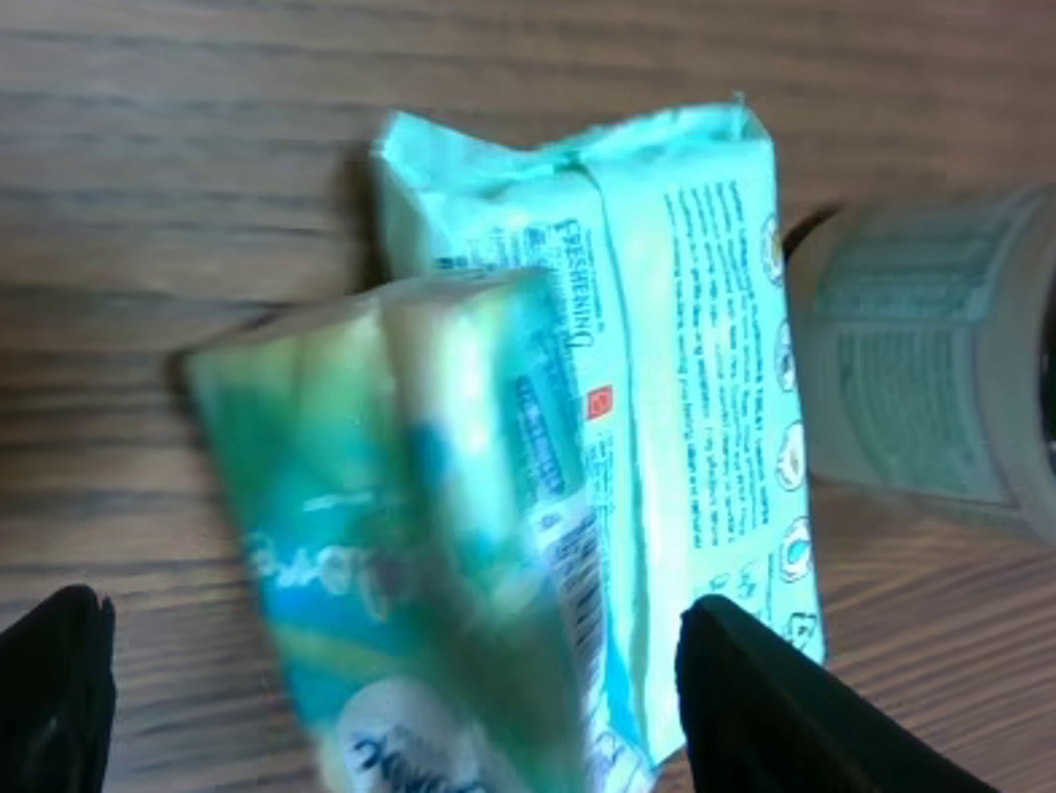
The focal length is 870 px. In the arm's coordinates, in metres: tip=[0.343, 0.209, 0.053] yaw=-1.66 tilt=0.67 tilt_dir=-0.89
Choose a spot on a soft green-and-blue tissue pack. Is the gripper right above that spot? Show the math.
Soft green-and-blue tissue pack: pixel (630, 205)
Going straight down, the gripper lands at: (352, 594)
Offset right in the picture ≈ 0.048 m
Offset up in the picture ≈ 0.052 m
Picture right, in the arm's axes = (cos(yaw), sin(yaw)) = (cos(-1.66), sin(-1.66)) = (-0.089, -0.996)
Picture up, in the arm's axes = (-sin(yaw), cos(yaw)) = (0.996, -0.089)
Move = offset right · picture right + offset up · picture up = 0.048 · (-0.089, -0.996) + 0.052 · (0.996, -0.089) = (0.048, -0.052) m
Target = tip + move = (0.343, 0.209) + (0.048, -0.052) = (0.391, 0.157) m
Distance to move = √(0.048² + (-0.052)²) = 0.071 m
Lined up (within 0.02 m)? 0.071 ≥ 0.02, so no
